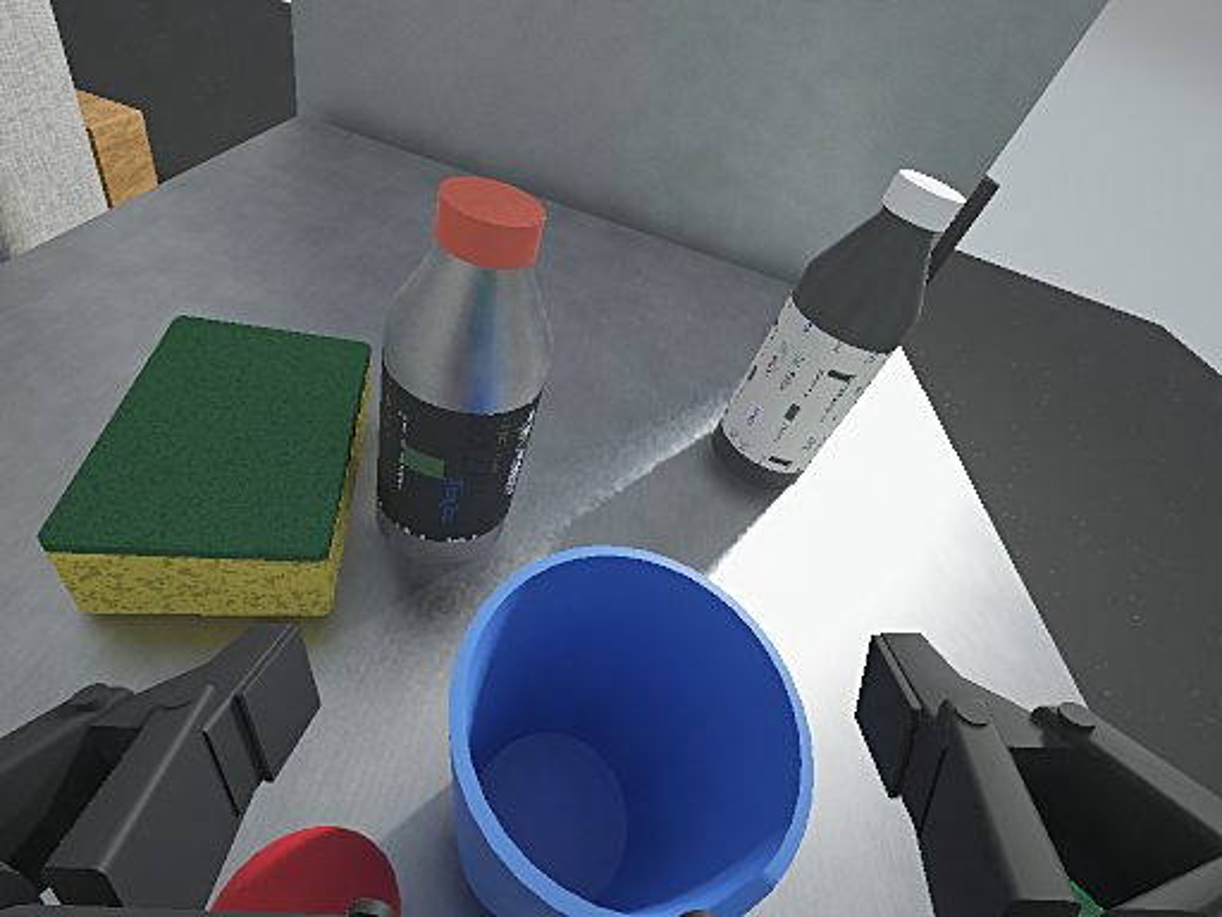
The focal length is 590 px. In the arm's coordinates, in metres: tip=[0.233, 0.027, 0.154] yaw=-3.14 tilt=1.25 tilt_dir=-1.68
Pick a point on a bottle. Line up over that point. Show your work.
Bottle: at (461, 376)
Where the gripper would land, going straight down: (497, 816)
Gap right in the picture ~ -0.042 m
Gap up in the picture ~ 0.088 m
Picture right, in the arm's axes = (cos(yaw), sin(yaw)) = (cos(-3.14), sin(-3.14)) = (-1.000, -0.002)
Picture up, in the arm's axes = (-sin(yaw), cos(yaw)) = (0.002, -1.000)
Move = gap right * picture right + gap up * picture up = -0.042 * (-1.000, -0.002) + 0.088 * (0.002, -1.000) = (0.042, -0.088) m
New position = tip + move = (0.233, 0.027) + (0.042, -0.088) = (0.275, -0.061) m
Distance to move = sqrt(0.042**2 + (-0.088)**2) = 0.098 m
Lined up before moving (within 0.02 m)? 0.098 >= 0.02, so no
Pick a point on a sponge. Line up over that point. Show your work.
Sponge: at (218, 478)
Where the gripper would land, going straight down: (497, 816)
Gap right in the picture ~ -0.112 m
Gap up in the picture ~ 0.076 m
Picture right, in the arm's axes = (cos(yaw), sin(yaw)) = (cos(-3.14), sin(-3.14)) = (-1.000, -0.002)
Picture up, in the arm's axes = (-sin(yaw), cos(yaw)) = (0.002, -1.000)
Move = gap right * picture right + gap up * picture up = -0.112 * (-1.000, -0.002) + 0.076 * (0.002, -1.000) = (0.112, -0.076) m
New position = tip + move = (0.233, 0.027) + (0.112, -0.076) = (0.345, -0.049) m
Distance to move = sqrt(0.112**2 + (-0.076)**2) = 0.135 m
Lined up before moving (within 0.02 m)? 0.135 >= 0.02, so no
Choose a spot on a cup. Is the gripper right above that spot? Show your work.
Cup: at (624, 743)
Where the gripper would land, going straight down: (497, 816)
Gap right in the picture ~ 0.036 m
Gap up in the picture ~ 0.022 m
Picture right, in the arm's axes = (cos(yaw), sin(yaw)) = (cos(-3.14), sin(-3.14)) = (-1.000, -0.002)
Picture up, in the arm's axes = (-sin(yaw), cos(yaw)) = (0.002, -1.000)
Move = gap right * picture right + gap up * picture up = 0.036 * (-1.000, -0.002) + 0.022 * (0.002, -1.000) = (-0.036, -0.022) m
New position = tip + move = (0.233, 0.027) + (-0.036, -0.022) = (0.197, 0.005) m
Distance to move = sqrt((-0.036)**2 + (-0.022)**2) = 0.042 m
Lined up (within 0.02 m)? 0.042 >= 0.02, so no
